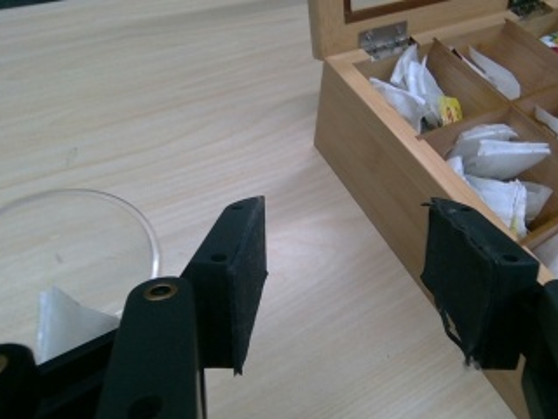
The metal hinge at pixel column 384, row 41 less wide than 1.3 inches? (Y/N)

Y.

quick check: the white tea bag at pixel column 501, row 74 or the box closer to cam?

The box.

